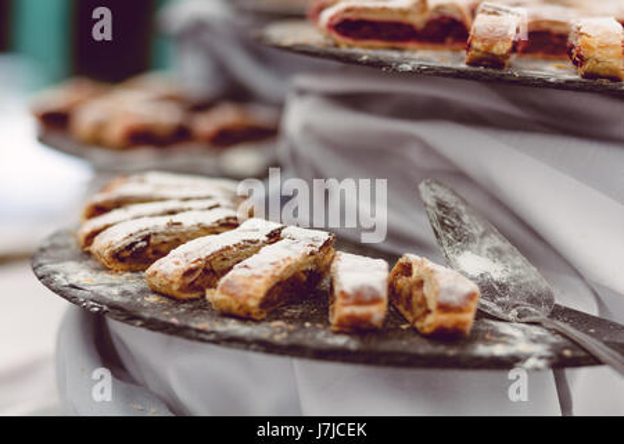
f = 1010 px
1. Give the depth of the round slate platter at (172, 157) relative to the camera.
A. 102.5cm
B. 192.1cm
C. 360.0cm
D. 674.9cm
A
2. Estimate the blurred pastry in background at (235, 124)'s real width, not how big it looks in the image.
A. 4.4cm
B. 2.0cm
A
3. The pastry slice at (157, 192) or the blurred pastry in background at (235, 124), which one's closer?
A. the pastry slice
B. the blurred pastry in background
A
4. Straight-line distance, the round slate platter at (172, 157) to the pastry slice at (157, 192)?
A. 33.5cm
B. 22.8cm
A
